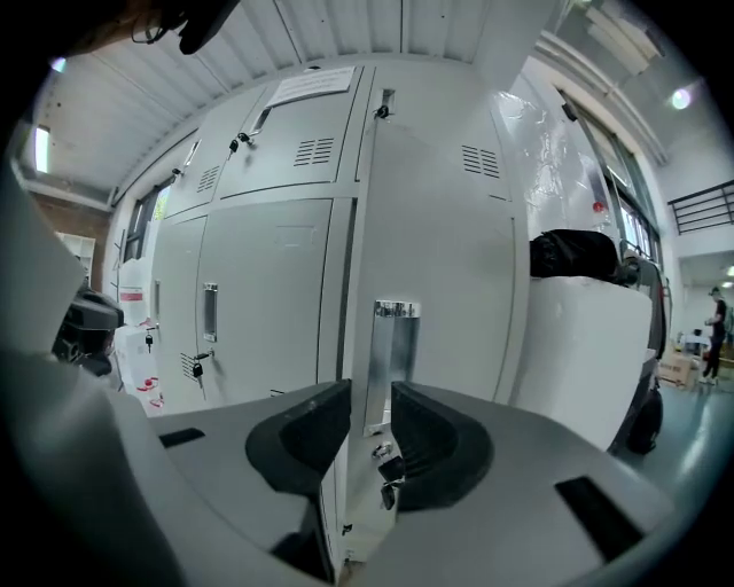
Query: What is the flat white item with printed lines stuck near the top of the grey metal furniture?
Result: It is a sheet of paper with printed text.
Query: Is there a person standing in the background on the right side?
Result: Yes, a person in dark clothing is standing there.
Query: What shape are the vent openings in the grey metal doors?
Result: They are narrow, elongated horizontal slots.
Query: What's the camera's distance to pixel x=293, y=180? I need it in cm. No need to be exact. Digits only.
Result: 26
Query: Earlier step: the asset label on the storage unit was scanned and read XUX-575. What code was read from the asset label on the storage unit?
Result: XUX-575
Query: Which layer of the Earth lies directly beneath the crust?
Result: The mantle
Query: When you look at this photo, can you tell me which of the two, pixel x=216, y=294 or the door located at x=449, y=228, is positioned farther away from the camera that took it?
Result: pixel x=216, y=294
